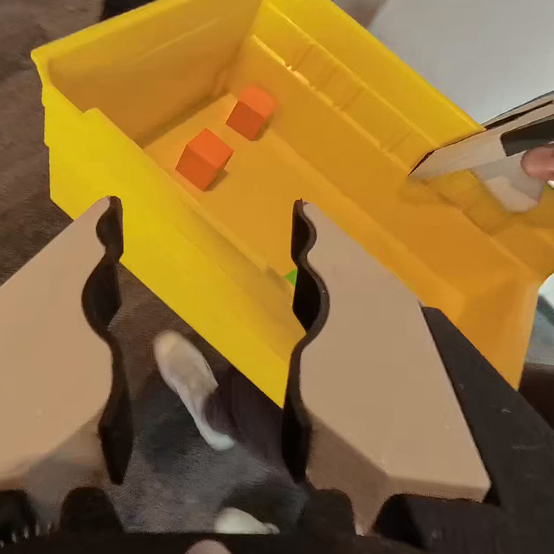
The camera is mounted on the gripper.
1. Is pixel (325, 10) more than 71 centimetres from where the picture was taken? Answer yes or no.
No.
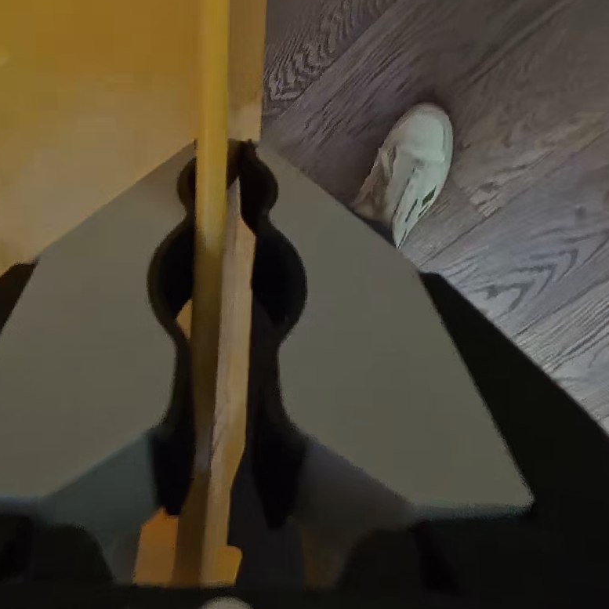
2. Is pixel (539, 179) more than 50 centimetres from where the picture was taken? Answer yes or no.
Yes.
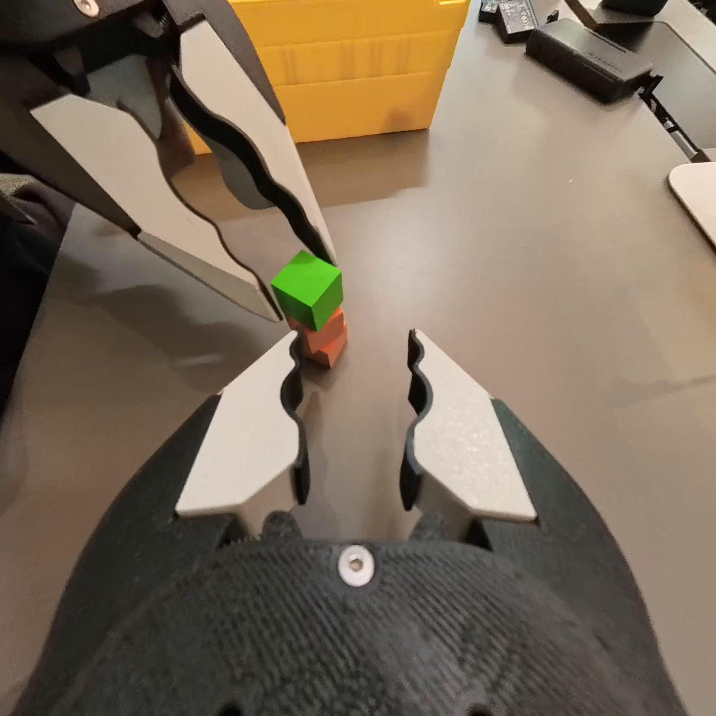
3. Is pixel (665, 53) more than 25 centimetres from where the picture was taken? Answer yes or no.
Yes.
